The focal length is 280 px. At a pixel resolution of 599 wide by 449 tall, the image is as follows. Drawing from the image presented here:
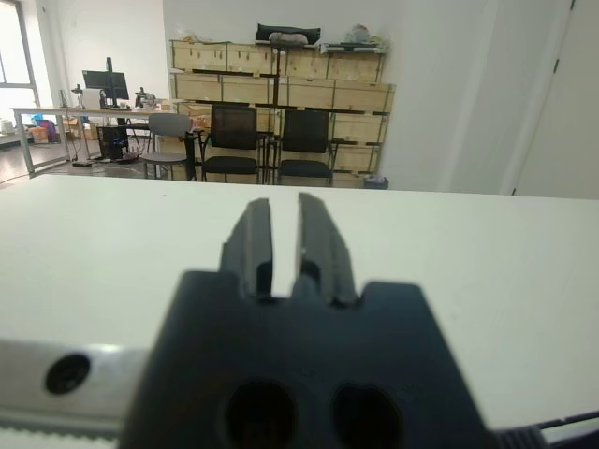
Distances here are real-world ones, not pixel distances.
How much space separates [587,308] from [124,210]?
627 mm

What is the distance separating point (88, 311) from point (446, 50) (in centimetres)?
299.3

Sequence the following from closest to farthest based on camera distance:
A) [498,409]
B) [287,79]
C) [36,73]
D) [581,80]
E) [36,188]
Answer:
[498,409] → [36,188] → [581,80] → [287,79] → [36,73]

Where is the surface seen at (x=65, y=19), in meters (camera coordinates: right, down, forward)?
(-2.575, -2.456, 3.168)

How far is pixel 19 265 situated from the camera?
30.9cm

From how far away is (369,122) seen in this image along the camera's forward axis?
2.668 meters

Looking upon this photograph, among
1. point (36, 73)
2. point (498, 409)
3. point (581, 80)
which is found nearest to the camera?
point (498, 409)

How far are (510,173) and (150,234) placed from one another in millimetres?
2848

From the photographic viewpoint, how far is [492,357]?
0.220 metres

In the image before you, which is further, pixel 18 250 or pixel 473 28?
pixel 473 28

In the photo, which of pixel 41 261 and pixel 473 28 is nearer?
pixel 41 261

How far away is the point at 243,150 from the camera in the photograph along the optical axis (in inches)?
98.10

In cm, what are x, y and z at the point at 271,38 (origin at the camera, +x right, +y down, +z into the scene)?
(-10.3, -172.5, 254.0)

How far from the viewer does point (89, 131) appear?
333.8cm

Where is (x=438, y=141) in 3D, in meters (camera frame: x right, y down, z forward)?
(1.400, -0.759, 2.485)

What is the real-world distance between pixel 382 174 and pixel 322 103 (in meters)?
0.923

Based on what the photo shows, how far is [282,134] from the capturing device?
2429 mm

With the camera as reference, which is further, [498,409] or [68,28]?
[68,28]

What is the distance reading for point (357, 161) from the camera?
2.764m

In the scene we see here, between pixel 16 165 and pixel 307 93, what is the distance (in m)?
3.170

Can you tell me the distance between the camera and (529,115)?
2125mm

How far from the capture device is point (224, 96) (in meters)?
2.688

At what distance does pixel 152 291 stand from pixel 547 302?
0.419 meters
